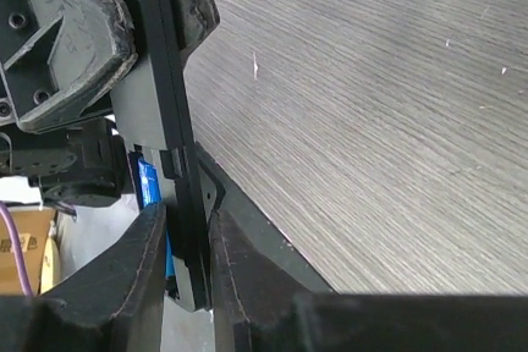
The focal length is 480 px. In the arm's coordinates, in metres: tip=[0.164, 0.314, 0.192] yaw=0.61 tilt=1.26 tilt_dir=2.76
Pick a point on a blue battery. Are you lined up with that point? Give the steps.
Blue battery: at (152, 183)
Where the gripper would land if it went straight down: (493, 201)
Gap right in the image ≈ -0.002 m
Gap up in the image ≈ 0.010 m
Image right, in the arm's axes = (cos(yaw), sin(yaw)) = (cos(0.61), sin(0.61)) = (0.820, 0.573)
Image up, in the arm's axes = (-sin(yaw), cos(yaw)) = (-0.573, 0.820)
Move = gap right * image right + gap up * image up = -0.002 * (0.820, 0.573) + 0.010 * (-0.573, 0.820) = (-0.007, 0.007) m
Target = tip + move = (0.164, 0.314) + (-0.007, 0.007) = (0.157, 0.321) m
Distance to move = sqrt((-0.007)^2 + 0.007^2) = 0.010 m
Lined up (within 0.02 m)? 0.010 < 0.02, so yes
